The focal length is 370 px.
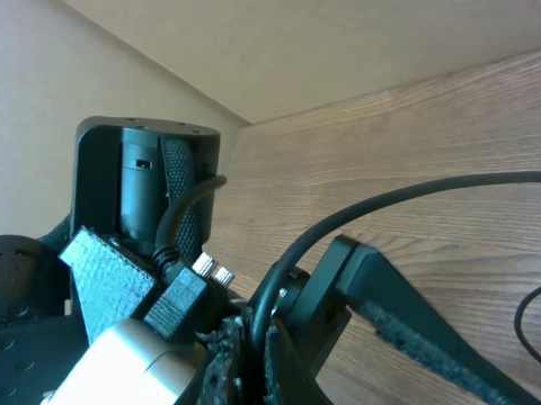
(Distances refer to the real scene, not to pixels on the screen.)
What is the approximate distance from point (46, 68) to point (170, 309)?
2.841 feet

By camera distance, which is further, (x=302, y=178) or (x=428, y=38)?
(x=302, y=178)

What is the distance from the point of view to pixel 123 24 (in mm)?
710

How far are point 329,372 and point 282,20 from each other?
519 millimetres

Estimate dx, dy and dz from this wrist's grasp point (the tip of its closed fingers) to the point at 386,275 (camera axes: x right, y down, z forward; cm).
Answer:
(4.2, -0.9, 3.2)

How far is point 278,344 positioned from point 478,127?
1.631 feet

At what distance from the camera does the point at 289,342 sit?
77 millimetres

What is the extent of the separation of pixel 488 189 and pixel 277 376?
0.46 m

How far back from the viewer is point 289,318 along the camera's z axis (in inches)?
5.09

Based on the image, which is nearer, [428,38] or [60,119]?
[428,38]

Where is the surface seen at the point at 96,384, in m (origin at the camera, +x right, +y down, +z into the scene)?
(-0.035, 0.037, 0.073)

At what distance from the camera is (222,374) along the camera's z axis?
0.208ft

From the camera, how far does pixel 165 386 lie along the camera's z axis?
71 millimetres

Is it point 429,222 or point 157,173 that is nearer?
point 157,173

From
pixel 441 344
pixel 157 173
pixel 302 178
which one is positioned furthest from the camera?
pixel 302 178

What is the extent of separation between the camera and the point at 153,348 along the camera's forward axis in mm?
76

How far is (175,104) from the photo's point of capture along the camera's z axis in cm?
91.5

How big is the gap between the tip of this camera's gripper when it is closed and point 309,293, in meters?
0.04

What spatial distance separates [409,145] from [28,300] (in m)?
0.52

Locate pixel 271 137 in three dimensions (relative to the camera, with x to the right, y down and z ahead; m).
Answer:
(0.001, -0.154, 0.868)

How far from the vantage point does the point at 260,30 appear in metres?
0.59

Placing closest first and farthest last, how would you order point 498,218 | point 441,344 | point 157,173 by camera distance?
point 441,344 → point 157,173 → point 498,218

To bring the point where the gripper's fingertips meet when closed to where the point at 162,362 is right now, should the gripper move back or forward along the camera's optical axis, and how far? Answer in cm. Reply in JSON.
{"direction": "back", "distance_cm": 2.1}

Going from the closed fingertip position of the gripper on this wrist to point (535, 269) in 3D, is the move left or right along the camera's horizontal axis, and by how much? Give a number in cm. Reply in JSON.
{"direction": "right", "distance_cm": 27.0}

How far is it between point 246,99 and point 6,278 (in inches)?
29.05

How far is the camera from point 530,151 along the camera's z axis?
0.42 meters

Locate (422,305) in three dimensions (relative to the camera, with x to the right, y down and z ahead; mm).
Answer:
(50, 34, 122)
